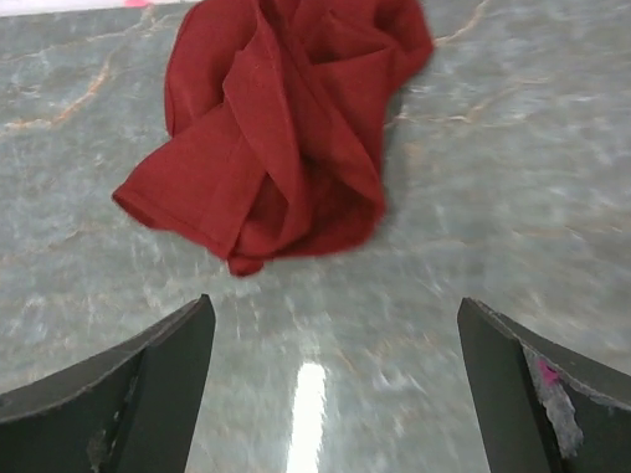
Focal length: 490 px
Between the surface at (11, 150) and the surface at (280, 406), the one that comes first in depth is the surface at (280, 406).
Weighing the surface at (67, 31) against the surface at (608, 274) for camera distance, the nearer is the surface at (608, 274).
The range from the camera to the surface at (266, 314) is 35.9 centimeters.
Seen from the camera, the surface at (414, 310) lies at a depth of 32.7 centimeters.
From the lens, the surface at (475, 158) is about 33.5 centimeters away.
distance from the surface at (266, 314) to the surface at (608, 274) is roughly 23.2 centimeters
